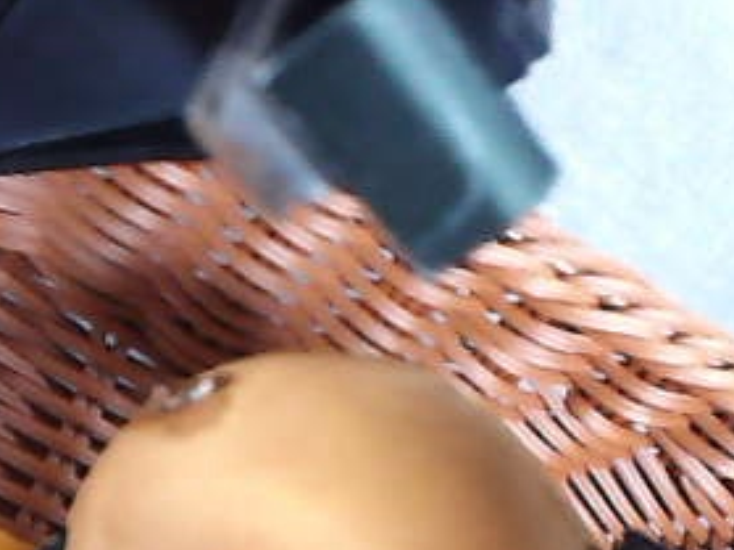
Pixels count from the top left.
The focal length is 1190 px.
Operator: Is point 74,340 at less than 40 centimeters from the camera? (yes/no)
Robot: Yes.
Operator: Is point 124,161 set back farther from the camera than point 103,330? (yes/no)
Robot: No.
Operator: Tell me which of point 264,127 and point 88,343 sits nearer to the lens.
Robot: Point 264,127.
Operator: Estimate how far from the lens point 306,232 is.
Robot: 22.8 centimeters.
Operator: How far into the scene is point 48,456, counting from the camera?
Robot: 22.8 centimeters.
